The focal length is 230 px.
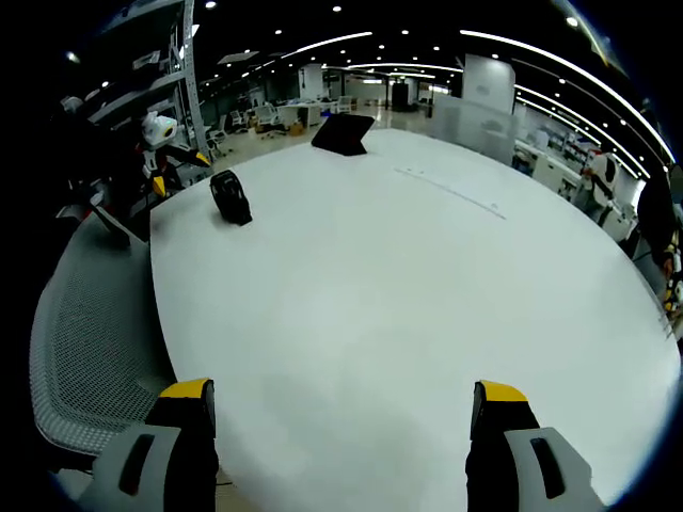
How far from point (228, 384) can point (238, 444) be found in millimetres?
59

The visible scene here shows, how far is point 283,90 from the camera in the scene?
4293 mm

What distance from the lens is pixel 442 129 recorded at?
0.97 meters

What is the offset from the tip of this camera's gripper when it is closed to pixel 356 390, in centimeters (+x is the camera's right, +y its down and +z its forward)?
(0.7, 4.1, 4.9)

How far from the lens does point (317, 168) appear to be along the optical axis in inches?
20.26

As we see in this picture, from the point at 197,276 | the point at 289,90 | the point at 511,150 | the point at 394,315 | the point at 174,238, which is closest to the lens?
the point at 394,315

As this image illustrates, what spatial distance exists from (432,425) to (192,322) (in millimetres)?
272

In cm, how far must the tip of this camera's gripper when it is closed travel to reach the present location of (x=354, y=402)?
6.4

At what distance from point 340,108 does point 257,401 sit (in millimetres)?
5519

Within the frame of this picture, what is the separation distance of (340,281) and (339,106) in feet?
17.60

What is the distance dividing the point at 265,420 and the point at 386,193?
407mm

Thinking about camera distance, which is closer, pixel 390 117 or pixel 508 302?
pixel 508 302

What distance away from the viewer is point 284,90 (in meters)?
4.30

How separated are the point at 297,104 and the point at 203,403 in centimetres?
522.2

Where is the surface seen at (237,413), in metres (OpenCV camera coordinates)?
(-0.094, 0.125, 0.154)

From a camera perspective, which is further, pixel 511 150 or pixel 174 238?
pixel 511 150

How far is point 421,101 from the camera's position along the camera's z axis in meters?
4.49

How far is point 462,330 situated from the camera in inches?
8.34

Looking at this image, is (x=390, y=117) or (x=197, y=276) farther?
(x=390, y=117)

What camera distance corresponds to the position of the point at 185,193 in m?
0.51

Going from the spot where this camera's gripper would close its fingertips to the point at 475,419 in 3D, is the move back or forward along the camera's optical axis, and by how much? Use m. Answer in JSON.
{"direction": "back", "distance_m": 0.062}

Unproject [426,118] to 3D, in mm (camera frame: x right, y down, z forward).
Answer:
(2002, -3736, 4338)

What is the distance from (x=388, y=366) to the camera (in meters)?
0.19

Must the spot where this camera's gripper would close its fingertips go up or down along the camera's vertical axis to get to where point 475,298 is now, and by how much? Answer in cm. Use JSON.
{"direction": "up", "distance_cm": 3.0}

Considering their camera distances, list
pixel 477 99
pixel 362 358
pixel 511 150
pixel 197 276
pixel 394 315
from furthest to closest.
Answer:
pixel 477 99
pixel 511 150
pixel 197 276
pixel 394 315
pixel 362 358

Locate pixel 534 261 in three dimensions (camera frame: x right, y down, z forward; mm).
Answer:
(323, -17, 285)

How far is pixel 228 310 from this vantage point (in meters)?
0.23
